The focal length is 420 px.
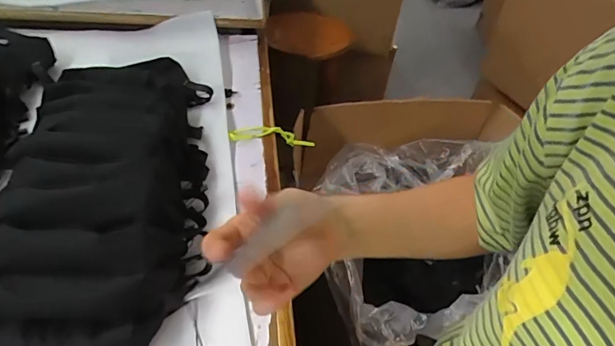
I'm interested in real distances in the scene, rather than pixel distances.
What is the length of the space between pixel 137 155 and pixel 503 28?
1651 millimetres

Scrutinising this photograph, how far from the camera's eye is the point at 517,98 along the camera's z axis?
180.9cm

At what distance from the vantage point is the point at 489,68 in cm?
174.5

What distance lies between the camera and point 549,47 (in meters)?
1.783

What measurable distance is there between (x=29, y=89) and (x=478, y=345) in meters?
0.724

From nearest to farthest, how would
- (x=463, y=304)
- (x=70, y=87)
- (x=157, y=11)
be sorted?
1. (x=70, y=87)
2. (x=463, y=304)
3. (x=157, y=11)

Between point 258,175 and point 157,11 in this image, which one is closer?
point 258,175

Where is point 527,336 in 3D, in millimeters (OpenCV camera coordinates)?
(125, 94, 246)

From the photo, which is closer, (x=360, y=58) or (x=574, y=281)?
(x=574, y=281)

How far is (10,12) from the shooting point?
30.37 inches

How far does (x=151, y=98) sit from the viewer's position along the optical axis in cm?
55.3

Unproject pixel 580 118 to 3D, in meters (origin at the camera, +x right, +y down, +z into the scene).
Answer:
(0.165, -0.033, 0.267)

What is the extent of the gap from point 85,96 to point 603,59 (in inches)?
20.89

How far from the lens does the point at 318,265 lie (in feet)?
1.055

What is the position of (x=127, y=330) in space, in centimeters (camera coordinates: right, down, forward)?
(-15.5, 13.5, 34.9)

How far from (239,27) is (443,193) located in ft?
1.904

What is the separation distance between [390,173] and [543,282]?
86.4 cm

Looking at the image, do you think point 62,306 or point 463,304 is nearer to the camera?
point 62,306

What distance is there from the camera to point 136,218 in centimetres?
39.9

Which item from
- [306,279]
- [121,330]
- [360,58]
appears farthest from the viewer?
[360,58]

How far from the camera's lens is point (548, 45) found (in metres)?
1.777

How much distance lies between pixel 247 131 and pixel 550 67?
5.374 feet

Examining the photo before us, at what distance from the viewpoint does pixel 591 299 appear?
8.75 inches
